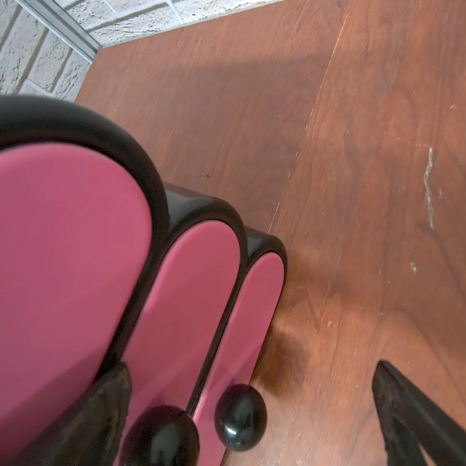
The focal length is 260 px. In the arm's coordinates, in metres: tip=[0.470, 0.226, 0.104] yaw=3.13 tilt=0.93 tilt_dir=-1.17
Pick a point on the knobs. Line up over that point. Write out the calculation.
Knobs: at (241, 418)
Going straight down, the gripper lands at: (318, 360)
Error right in the image ≈ -0.031 m
Error up in the image ≈ -0.024 m
Image right, in the arm's axes = (cos(yaw), sin(yaw)) = (cos(3.13), sin(3.13)) = (-1.000, 0.012)
Image up, in the arm's axes = (-sin(yaw), cos(yaw)) = (-0.012, -1.000)
Move = error right * image right + error up * image up = -0.031 * (-1.000, 0.012) + (-0.024) * (-0.012, -1.000) = (0.031, 0.024) m
New position = tip + move = (0.470, 0.226) + (0.031, 0.024) = (0.501, 0.250) m
Length of the move = sqrt(0.031^2 + 0.024^2) = 0.039 m
Lined up already (within 0.02 m)? 0.039 >= 0.02, so no
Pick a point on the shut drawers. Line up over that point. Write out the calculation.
Shut drawers: at (13, 261)
Going straight down, the gripper lands at: (318, 360)
Error right in the image ≈ -0.024 m
Error up in the image ≈ 0.028 m
Image right, in the arm's axes = (cos(yaw), sin(yaw)) = (cos(3.13), sin(3.13)) = (-1.000, 0.012)
Image up, in the arm's axes = (-sin(yaw), cos(yaw)) = (-0.012, -1.000)
Move = error right * image right + error up * image up = -0.024 * (-1.000, 0.012) + 0.028 * (-0.012, -1.000) = (0.024, -0.028) m
New position = tip + move = (0.470, 0.226) + (0.024, -0.028) = (0.494, 0.198) m
Length of the move = sqrt(0.024^2 + (-0.028)^2) = 0.037 m
Lined up already (within 0.02 m)? 0.037 >= 0.02, so no
